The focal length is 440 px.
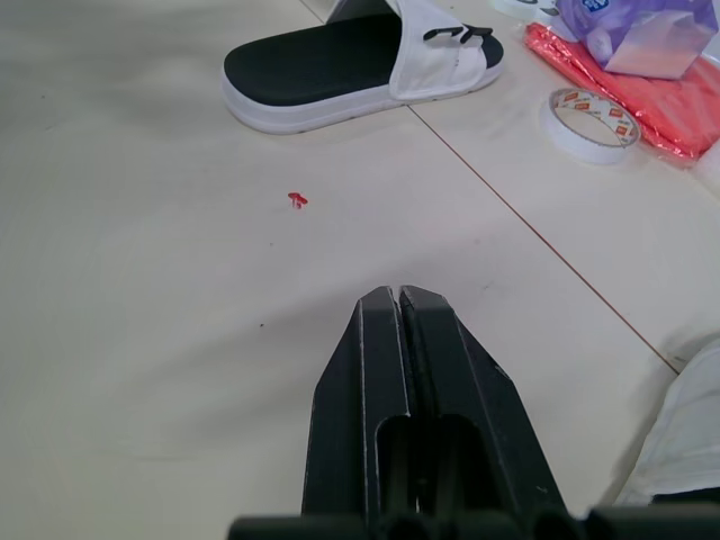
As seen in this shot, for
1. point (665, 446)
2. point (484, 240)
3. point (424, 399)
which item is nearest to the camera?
point (424, 399)

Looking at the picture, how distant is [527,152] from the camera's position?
0.321m

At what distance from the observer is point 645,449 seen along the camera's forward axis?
198 millimetres

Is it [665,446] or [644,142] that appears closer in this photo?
[665,446]

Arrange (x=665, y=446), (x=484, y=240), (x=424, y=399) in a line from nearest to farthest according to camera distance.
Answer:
(x=424, y=399) < (x=665, y=446) < (x=484, y=240)

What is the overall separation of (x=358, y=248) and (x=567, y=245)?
0.132 metres

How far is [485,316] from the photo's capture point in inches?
9.04

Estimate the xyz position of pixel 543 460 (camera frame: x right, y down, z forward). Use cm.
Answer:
(2.5, 2.6, 6.0)

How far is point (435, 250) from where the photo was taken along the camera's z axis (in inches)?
9.81

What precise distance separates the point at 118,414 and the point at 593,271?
0.847 ft

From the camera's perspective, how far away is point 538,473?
0.059 meters

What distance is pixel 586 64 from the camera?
1.270 feet

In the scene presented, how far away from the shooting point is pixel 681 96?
373 mm

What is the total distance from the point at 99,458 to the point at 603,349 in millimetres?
238

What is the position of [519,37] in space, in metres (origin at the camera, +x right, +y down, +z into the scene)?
(0.154, -0.232, 0.428)

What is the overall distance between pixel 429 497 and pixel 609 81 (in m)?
0.421

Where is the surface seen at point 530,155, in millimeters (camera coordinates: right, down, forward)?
(122, -86, 319)

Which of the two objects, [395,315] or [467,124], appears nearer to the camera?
[395,315]

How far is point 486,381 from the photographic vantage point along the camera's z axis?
0.068 m

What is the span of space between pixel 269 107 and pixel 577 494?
26.5 centimetres

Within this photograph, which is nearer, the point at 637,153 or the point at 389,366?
the point at 389,366

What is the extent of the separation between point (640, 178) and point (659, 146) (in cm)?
5.0

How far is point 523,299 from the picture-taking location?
240 mm
